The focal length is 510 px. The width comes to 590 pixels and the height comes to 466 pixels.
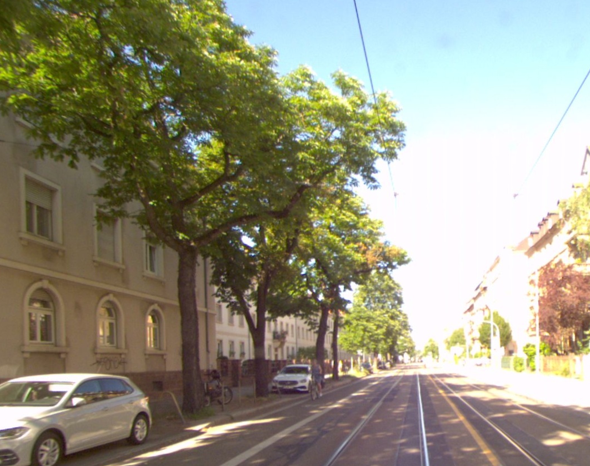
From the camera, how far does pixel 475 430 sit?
1010 cm

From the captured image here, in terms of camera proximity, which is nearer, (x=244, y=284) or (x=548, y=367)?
(x=244, y=284)

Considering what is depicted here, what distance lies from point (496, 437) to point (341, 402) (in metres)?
10.4

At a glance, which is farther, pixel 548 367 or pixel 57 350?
pixel 548 367

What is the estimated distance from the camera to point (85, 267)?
18.1m

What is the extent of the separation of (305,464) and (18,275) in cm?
1061

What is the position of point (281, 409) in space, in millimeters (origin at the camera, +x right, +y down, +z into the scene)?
(-480, 6189, 17768)

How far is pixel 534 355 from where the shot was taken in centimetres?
3721

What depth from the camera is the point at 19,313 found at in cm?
1519

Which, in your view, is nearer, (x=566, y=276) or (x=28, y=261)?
(x=28, y=261)

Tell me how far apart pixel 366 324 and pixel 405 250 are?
75.8ft

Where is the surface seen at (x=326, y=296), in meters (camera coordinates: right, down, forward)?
(2.11, 3.96, 32.82)

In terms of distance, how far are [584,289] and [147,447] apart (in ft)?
112

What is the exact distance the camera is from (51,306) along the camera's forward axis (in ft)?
54.3

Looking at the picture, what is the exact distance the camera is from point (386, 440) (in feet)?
31.4

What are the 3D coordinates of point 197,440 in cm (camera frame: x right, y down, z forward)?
(-219, 465, 1152)

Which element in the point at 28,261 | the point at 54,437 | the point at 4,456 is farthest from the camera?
the point at 28,261

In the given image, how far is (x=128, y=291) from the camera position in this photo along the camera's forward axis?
2006cm

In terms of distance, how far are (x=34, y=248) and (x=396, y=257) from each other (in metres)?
19.6

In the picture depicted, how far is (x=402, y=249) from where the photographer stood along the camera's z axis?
30621mm

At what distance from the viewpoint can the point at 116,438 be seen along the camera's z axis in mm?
9679

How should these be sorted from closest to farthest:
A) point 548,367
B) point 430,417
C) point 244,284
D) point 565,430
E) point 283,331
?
1. point 565,430
2. point 430,417
3. point 244,284
4. point 548,367
5. point 283,331

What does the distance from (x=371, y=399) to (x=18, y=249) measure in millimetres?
12445
